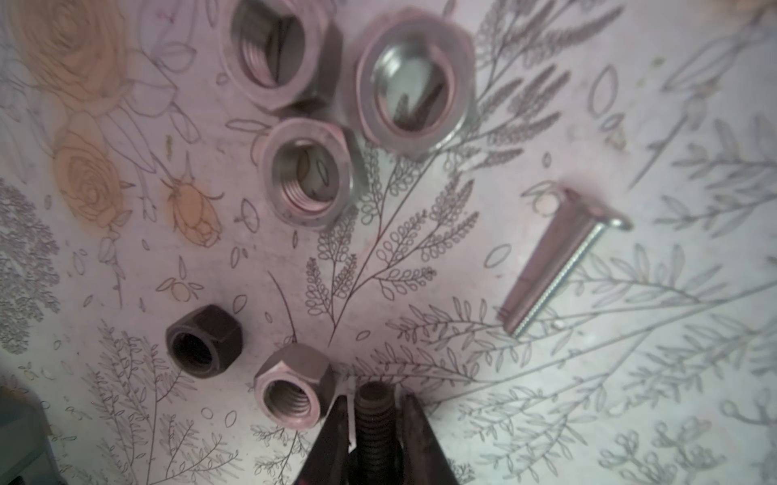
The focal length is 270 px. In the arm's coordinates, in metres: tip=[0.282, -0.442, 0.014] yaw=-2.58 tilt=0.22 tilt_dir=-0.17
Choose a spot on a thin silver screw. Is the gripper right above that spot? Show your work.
Thin silver screw: pixel (559, 268)
Spot straight below the gripper: (380, 404)
Gap right in the image ≈ 0.047 m
Gap up in the image ≈ 0.052 m
Image right, in the arm's axes = (cos(yaw), sin(yaw)) = (cos(-2.58), sin(-2.58)) = (-0.846, -0.533)
Image up, in the arm's axes = (-sin(yaw), cos(yaw)) = (0.533, -0.846)
Move = gap right · image right + gap up · image up = 0.047 · (-0.846, -0.533) + 0.052 · (0.533, -0.846) = (-0.012, -0.069) m
Goal = tip + move = (0.282, -0.442) + (-0.012, -0.069) = (0.270, -0.511) m
Distance to move = √((-0.012)² + (-0.069)²) = 0.070 m
Lined up (within 0.02 m)? 0.070 ≥ 0.02, so no
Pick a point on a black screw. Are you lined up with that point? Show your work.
Black screw: pixel (374, 419)
Spot straight below the gripper: (380, 404)
Gap right in the image ≈ 0.001 m
Gap up in the image ≈ 0.010 m (measured parallel to the ground, though from here the point appears below the landing spot)
Image right, in the arm's axes = (cos(yaw), sin(yaw)) = (cos(-2.58), sin(-2.58)) = (-0.846, -0.533)
Image up, in the arm's axes = (-sin(yaw), cos(yaw)) = (0.533, -0.846)
Move = gap right · image right + gap up · image up = 0.001 · (-0.846, -0.533) + 0.010 · (0.533, -0.846) = (0.004, -0.009) m
Goal = tip + move = (0.282, -0.442) + (0.004, -0.009) = (0.286, -0.451) m
Distance to move = √(0.004² + (-0.009)²) = 0.010 m
Lined up (within 0.02 m)? 0.010 < 0.02, so yes
